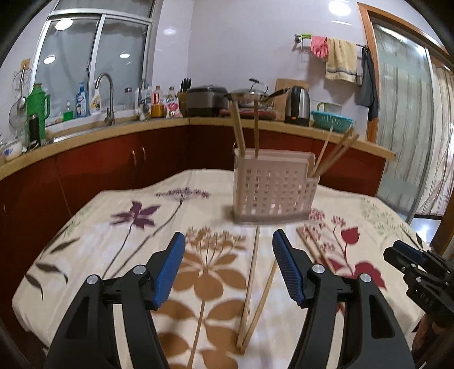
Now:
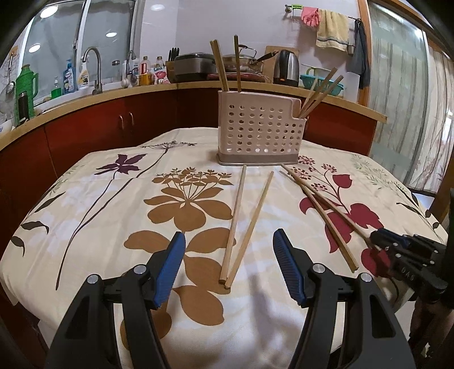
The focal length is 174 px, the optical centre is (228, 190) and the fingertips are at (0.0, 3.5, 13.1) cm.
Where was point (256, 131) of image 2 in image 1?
[271, 193]
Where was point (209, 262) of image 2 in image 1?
[227, 331]
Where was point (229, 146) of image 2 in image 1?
[244, 208]
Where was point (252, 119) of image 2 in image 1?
[268, 182]
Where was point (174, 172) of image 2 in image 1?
[190, 232]
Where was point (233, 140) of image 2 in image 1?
[248, 203]
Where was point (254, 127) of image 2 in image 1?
[270, 189]
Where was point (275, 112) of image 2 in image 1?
[291, 174]
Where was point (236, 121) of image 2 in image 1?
[252, 184]
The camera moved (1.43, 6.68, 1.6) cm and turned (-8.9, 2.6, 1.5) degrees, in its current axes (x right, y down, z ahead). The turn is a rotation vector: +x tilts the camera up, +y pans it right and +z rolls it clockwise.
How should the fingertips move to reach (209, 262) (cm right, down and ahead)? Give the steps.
In image 1: (227, 331)
Lens distortion: too large to triangulate
Estimated depth ~ 16.6 cm
Right of the camera ~ -1.9 cm
Down from the camera ~ 7.3 cm
From the fingertips = (right, down, depth) - fingertips = (-1.9, 7.3, 16.6) - (0.0, 3.5, 13.1) = (-1.9, 3.8, 3.5) cm
Would closing now pinch that exact spot? no
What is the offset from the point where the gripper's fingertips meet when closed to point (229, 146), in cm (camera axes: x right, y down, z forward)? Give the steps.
In image 1: (244, 208)
Lens distortion: small
Without the rotation = (244, 208) rotated by (8.9, -2.6, -1.5) degrees = (236, 181)
Parallax in y = 181 - 146 = 35 px
Pixels from centre = 181 - 190 = -9 px
Depth = (focal length * move down - pixels from centre * move ahead) / parallax = (174 * 6.68 - (-9) * 1.6) / 35 = (1162.32 - (-14.4)) / 35 = 1176.72 / 35 = 33.6 cm
Right of the camera ~ 0.2 cm
Down from the camera ~ -8.7 cm
From the fingertips = (right, down, depth) - fingertips = (0.2, -8.7, 33.6) - (0.0, 3.5, 13.1) = (0.2, -12.2, 20.5) cm
Would closing now pinch that exact spot? no
